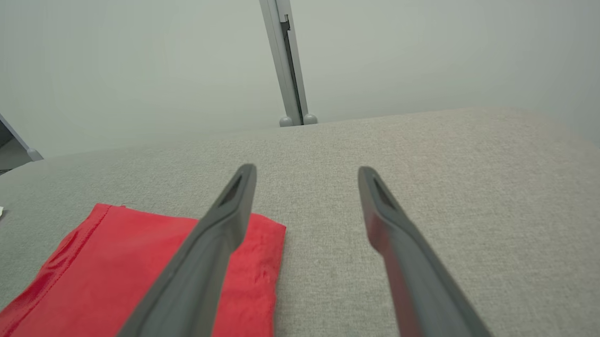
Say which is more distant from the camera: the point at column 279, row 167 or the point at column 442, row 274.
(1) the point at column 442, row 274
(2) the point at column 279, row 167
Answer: 2
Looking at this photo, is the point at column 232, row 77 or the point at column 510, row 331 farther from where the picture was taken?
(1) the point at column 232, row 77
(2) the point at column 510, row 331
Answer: 1
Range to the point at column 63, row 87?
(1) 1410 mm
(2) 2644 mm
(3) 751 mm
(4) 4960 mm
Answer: 3
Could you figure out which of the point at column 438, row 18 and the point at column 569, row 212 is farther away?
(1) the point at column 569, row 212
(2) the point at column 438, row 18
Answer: 2
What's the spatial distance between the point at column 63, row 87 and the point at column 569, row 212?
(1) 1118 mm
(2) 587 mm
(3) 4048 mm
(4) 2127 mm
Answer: 1
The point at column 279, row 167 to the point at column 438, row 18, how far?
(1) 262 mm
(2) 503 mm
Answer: 2
